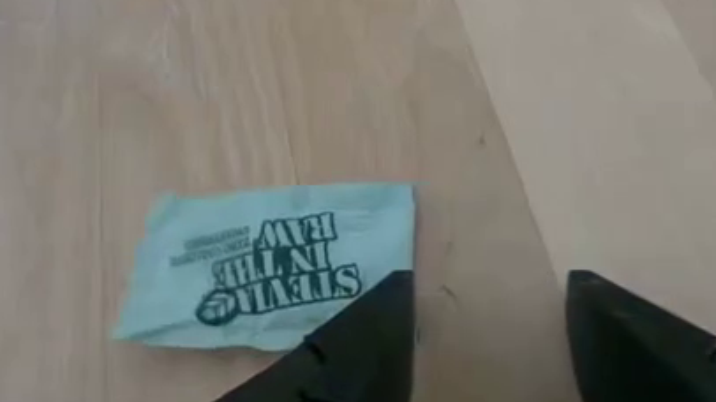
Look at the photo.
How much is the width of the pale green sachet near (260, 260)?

The pale green sachet near (260, 260): about 3cm.

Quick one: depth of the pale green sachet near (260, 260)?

12cm from the camera.

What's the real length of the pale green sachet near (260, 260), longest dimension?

Roughly 6cm.

